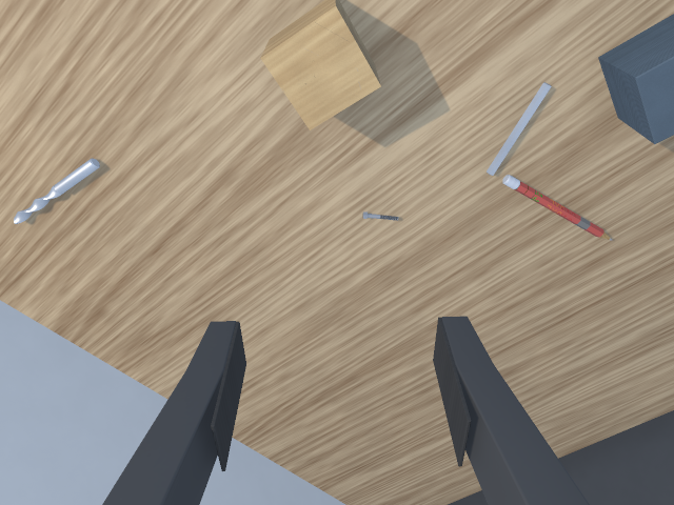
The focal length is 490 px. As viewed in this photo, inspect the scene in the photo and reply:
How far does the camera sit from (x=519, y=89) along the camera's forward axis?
0.388m

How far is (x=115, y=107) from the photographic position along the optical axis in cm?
39.2

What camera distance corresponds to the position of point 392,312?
0.523m

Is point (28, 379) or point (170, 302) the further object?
point (28, 379)

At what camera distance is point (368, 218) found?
0.455 m

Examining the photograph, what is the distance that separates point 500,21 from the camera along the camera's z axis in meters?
0.359

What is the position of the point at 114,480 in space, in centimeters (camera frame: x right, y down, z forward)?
(-27.0, 27.6, 59.0)

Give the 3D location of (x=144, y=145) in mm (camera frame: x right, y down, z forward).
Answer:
(-162, -90, 411)

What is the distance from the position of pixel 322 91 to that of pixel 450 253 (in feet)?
0.727

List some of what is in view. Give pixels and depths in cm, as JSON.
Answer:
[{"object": "block", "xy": [321, 63], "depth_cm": 31.9}, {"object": "cube", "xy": [643, 80], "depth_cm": 32.8}, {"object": "bolt", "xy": [378, 217], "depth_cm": 44.8}, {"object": "pencil", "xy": [554, 206], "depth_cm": 44.0}]

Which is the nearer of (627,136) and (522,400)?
(627,136)

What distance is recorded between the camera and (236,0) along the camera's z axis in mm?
349

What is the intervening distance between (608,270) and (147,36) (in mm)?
472

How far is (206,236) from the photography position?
0.464 m

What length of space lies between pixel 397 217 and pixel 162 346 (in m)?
0.305

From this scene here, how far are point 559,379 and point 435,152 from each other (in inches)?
13.69

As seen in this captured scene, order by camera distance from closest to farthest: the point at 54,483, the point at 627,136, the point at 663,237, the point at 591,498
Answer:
1. the point at 627,136
2. the point at 663,237
3. the point at 54,483
4. the point at 591,498

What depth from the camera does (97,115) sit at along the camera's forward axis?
39.6 cm
